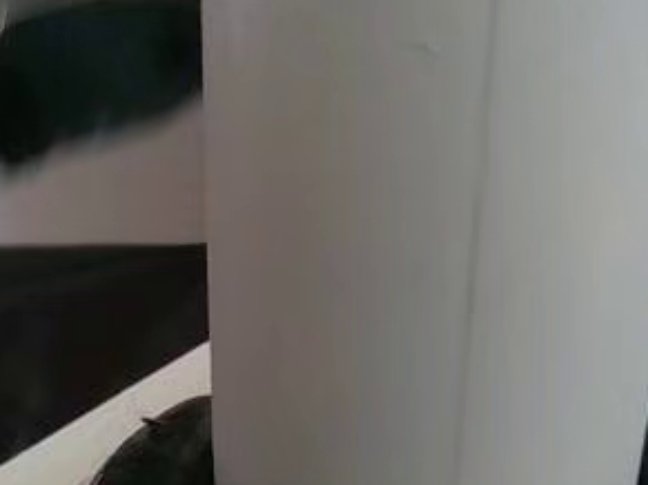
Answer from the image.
the leg located at (433, 325) distance from viewpoint = 0.06 m
viewer distance to the surface at (268, 448) = 0.06 m
depth to the surface at (312, 312) = 0.06 m
camera-to-surface at (36, 99) distance = 0.13 m
